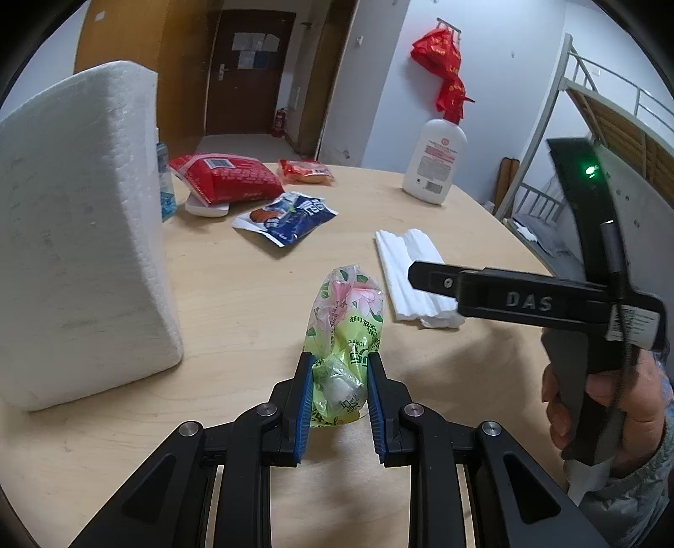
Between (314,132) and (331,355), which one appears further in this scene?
(314,132)

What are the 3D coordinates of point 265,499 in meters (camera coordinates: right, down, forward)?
(-0.019, 0.053, 0.049)

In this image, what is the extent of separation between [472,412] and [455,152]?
0.367 meters

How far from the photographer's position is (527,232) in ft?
4.033

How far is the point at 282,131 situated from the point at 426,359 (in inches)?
152.12

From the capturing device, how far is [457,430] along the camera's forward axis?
7.2cm

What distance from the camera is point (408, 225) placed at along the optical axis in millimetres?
326

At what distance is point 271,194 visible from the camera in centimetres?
28.5

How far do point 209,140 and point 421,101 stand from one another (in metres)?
2.845

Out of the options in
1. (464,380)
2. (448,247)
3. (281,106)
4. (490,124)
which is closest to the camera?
(464,380)

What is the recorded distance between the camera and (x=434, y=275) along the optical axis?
14.2cm

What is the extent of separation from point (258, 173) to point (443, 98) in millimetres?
1601

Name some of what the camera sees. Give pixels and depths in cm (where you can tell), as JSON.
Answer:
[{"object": "white foam block", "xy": [80, 236]}, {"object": "small orange packet", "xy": [308, 171], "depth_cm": 34.2}, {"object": "round wooden table", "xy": [252, 294], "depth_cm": 19.2}, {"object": "red packet", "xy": [229, 176], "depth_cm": 22.5}, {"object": "blue snack bag", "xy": [291, 218], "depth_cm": 24.9}]

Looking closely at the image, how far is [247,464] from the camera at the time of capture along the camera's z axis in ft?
0.181

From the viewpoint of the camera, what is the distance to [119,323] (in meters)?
0.089

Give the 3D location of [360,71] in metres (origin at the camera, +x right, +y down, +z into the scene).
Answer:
(0.152, -1.518, 1.281)

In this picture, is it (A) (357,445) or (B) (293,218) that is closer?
(A) (357,445)

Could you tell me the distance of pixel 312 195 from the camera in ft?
1.072
